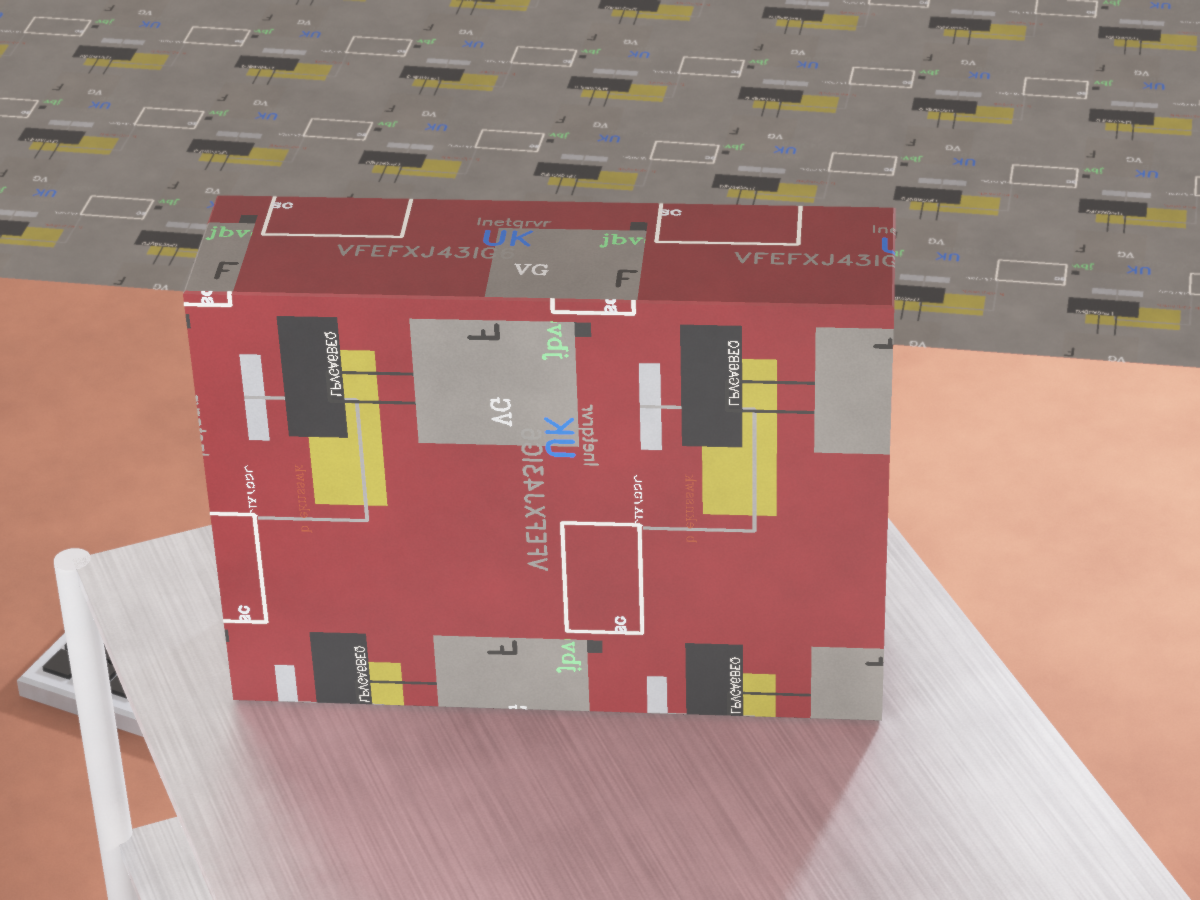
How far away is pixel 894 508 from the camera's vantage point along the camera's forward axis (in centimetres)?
170.4

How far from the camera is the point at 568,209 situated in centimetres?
107.4

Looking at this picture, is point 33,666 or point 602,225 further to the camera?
point 33,666

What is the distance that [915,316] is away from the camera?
3.283 meters

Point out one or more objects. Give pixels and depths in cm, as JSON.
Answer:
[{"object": "box", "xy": [548, 452], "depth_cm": 106.4}]

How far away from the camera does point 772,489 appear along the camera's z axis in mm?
1065

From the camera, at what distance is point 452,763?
3.637ft

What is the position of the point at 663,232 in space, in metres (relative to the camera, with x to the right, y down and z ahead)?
(0.021, -0.073, 1.060)

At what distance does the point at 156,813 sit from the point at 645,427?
550 millimetres

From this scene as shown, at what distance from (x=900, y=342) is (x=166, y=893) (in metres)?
2.059

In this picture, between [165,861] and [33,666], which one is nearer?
[165,861]

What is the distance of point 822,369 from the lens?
3.398 ft

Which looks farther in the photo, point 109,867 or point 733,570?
point 109,867

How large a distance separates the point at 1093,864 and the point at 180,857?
40.1 centimetres

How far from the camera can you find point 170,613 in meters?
1.182

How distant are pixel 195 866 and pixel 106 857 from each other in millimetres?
42

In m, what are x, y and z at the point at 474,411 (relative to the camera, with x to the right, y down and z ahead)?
(-0.042, -0.013, 1.057)

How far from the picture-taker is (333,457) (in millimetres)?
1073
